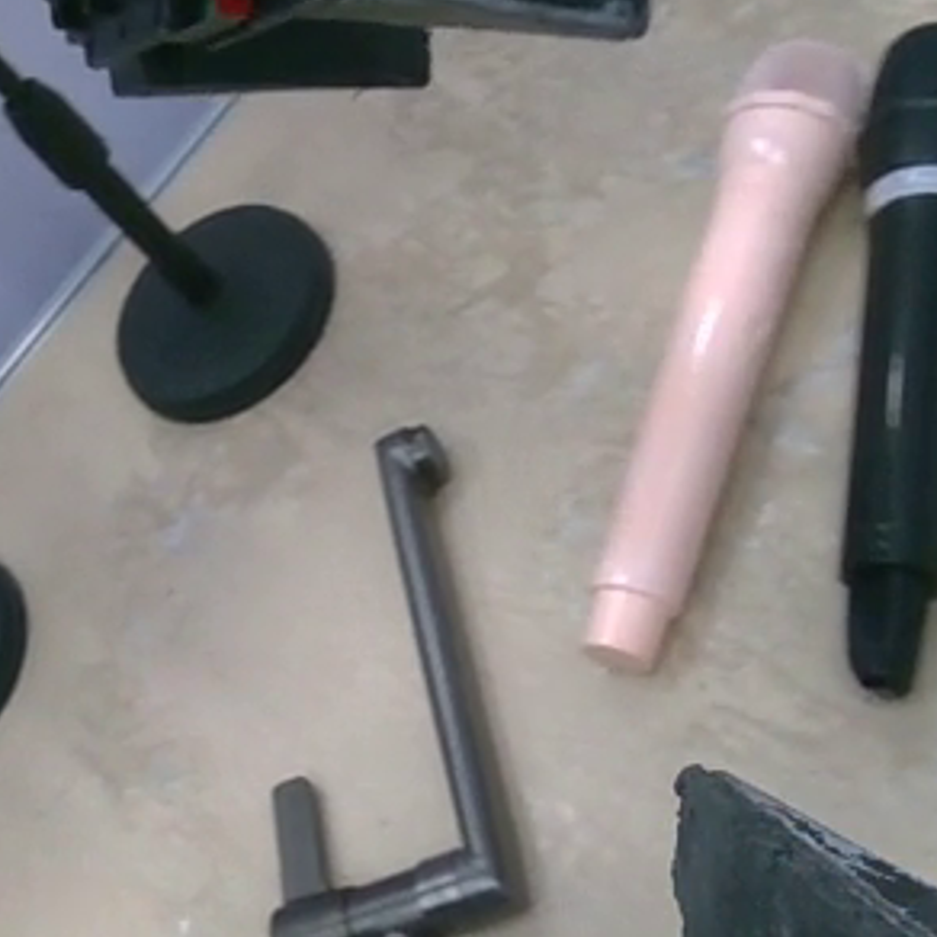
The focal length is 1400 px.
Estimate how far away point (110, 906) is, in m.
0.54
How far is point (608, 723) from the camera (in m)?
0.47
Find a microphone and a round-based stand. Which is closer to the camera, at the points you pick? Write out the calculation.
Microphone: at (803, 85), depth ≈ 48.2 cm
Round-based stand: at (206, 357), depth ≈ 61.3 cm
Comparison: 48.2 < 61.3
Answer: microphone
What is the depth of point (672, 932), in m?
0.43
